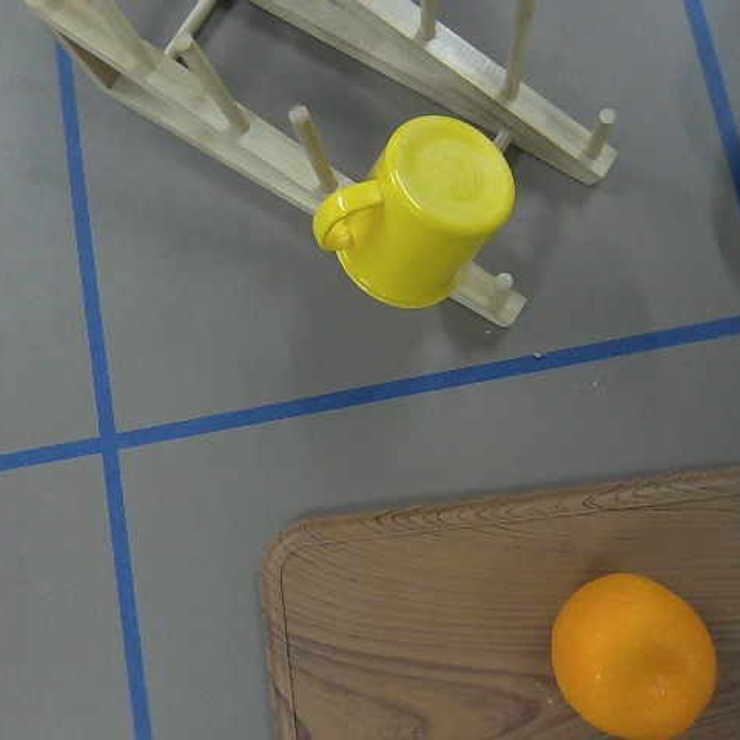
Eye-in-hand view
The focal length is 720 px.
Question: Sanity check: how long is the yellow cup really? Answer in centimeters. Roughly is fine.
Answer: 10

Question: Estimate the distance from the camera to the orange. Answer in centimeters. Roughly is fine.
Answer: 33

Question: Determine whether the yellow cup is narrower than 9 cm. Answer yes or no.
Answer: Yes

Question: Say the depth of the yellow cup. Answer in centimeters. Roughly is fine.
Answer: 32

